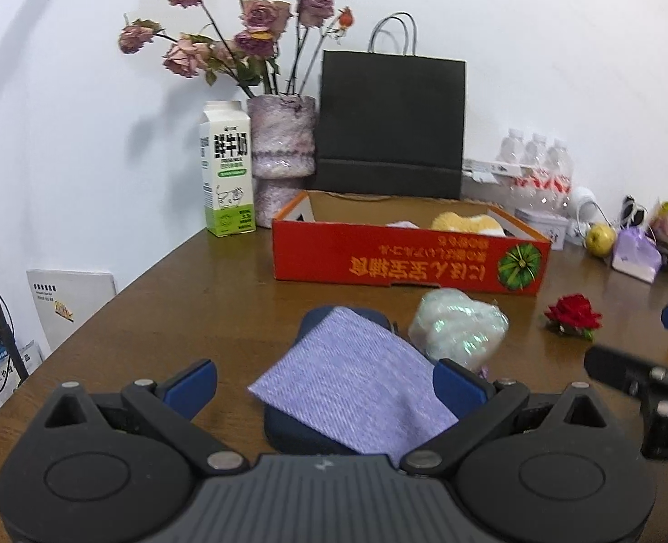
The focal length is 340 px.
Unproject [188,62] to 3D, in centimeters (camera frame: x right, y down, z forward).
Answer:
(-21.2, -31.1, 39.7)

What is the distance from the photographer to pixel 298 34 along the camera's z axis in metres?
0.443

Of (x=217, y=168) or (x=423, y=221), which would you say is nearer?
(x=217, y=168)

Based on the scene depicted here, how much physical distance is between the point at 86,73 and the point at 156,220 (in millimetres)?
465

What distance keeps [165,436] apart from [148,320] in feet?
0.891

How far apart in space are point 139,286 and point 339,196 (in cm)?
35.1

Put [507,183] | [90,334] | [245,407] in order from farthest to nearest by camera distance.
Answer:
1. [507,183]
2. [90,334]
3. [245,407]

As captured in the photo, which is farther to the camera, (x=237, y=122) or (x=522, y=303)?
(x=237, y=122)

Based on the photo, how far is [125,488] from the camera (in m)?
0.042

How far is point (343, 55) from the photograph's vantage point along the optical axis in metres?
0.500

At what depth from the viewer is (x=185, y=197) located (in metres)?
0.707

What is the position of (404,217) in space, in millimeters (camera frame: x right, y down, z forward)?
(121, -92, 572)

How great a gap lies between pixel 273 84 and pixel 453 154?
1.086ft

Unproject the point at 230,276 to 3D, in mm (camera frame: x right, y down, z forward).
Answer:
(-126, 6, 401)

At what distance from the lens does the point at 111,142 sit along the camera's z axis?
0.655 metres

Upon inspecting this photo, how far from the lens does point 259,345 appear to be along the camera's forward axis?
0.884ft

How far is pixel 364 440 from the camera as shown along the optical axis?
14.1 centimetres

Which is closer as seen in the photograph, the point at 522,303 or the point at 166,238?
the point at 522,303

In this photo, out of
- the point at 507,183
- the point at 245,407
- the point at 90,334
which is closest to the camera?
the point at 245,407

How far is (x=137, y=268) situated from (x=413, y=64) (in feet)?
2.579

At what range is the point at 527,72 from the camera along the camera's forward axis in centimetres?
56.6

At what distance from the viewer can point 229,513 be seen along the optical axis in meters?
0.042

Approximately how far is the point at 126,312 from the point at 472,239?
0.378 m
